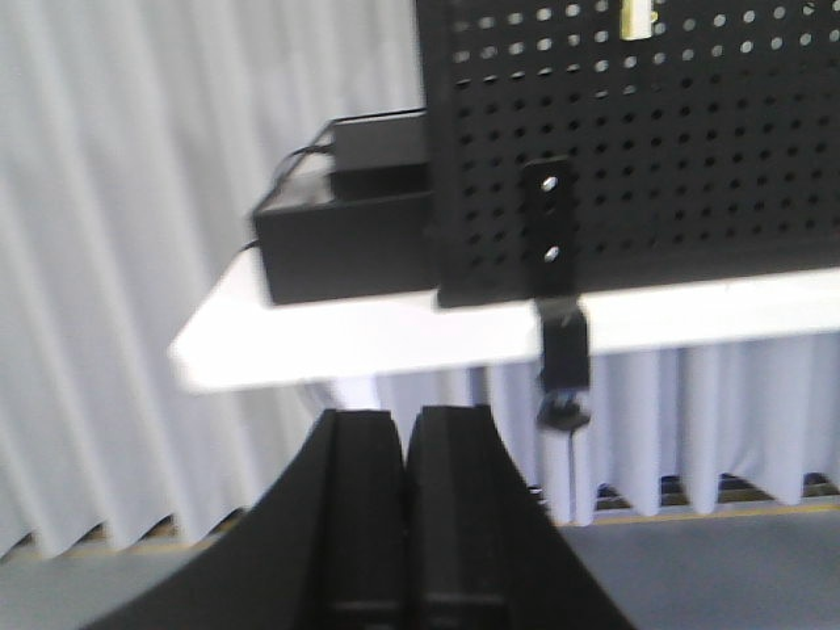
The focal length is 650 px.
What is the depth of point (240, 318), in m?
0.467
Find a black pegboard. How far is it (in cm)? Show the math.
Location: (696, 131)
Endpoints: (628, 42), (628, 285)
Apparent span = 285 − 42 = 243 px
Real span ≈ 14.9 cm
Depth = focal length × real span / apparent span = 650 × 14.9 / 243 = 39.9 cm
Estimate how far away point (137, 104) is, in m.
1.102
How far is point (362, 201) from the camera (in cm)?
45.9
